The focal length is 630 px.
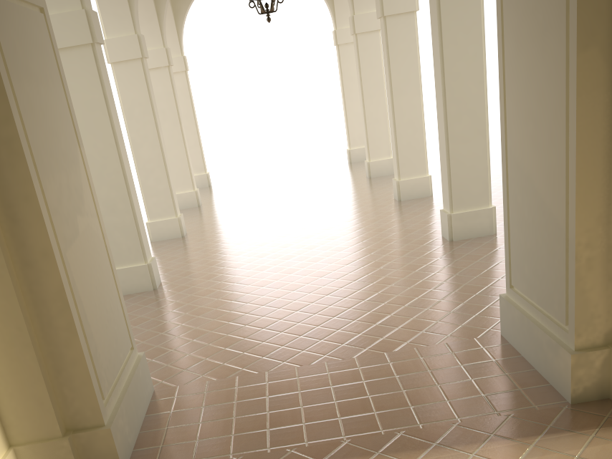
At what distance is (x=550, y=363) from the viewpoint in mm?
5052

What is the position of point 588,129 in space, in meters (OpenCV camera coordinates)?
(1.87, -0.65, 4.38)

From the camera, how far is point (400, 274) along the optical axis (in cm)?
860

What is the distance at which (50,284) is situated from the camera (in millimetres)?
4326

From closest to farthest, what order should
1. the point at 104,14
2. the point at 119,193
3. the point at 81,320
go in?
1. the point at 81,320
2. the point at 119,193
3. the point at 104,14

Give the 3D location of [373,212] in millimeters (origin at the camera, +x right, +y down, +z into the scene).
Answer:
(1361, -327, 12908)

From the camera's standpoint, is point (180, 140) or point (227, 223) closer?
point (227, 223)

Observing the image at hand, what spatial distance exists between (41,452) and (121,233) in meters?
5.38

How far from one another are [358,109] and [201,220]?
798cm

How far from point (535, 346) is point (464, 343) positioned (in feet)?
2.91

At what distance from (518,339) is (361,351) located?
150cm

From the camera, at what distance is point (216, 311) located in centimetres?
823

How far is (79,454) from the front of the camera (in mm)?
4554

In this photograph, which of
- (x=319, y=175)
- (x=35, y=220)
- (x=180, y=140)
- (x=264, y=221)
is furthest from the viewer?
(x=319, y=175)

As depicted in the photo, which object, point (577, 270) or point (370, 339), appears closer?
point (577, 270)

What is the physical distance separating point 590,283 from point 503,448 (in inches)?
53.3

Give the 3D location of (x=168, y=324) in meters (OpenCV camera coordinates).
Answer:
(-1.78, 1.22, 7.97)

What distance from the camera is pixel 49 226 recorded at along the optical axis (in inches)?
170

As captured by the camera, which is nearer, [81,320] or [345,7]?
[81,320]

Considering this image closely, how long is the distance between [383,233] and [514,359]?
18.2 ft

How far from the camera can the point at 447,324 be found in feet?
21.9

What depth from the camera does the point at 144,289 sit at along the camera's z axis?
967 cm

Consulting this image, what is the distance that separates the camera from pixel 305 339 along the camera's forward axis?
680 centimetres
